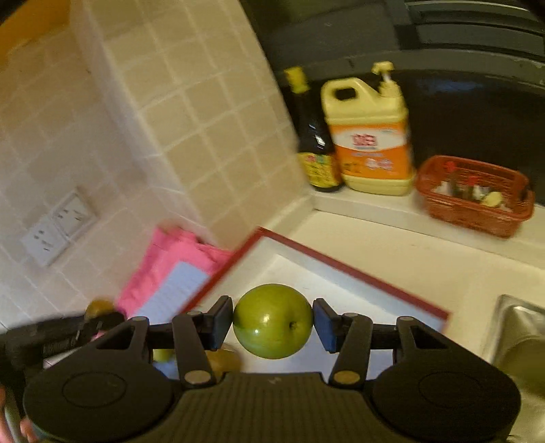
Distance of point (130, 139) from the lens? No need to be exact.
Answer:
16 inches
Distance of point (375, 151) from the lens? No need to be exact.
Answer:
16 inches
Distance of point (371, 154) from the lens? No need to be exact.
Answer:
16 inches
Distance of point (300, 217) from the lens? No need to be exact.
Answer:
22 inches
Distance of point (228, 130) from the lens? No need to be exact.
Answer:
16 inches
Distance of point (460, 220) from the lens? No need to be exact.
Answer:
13 inches
